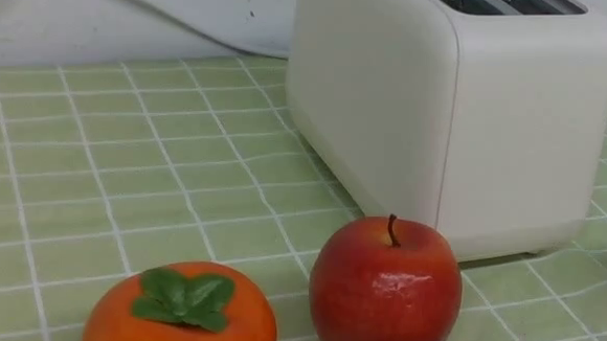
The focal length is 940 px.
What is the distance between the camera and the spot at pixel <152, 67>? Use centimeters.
about 79.2 cm
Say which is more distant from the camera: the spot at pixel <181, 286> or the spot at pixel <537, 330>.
the spot at pixel <537, 330>
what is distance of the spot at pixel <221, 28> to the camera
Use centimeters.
about 83.6 cm
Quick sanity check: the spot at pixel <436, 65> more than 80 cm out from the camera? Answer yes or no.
no
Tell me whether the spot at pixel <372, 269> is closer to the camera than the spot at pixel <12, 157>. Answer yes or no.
yes
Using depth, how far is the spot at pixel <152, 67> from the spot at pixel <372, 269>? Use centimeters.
about 39.5 cm
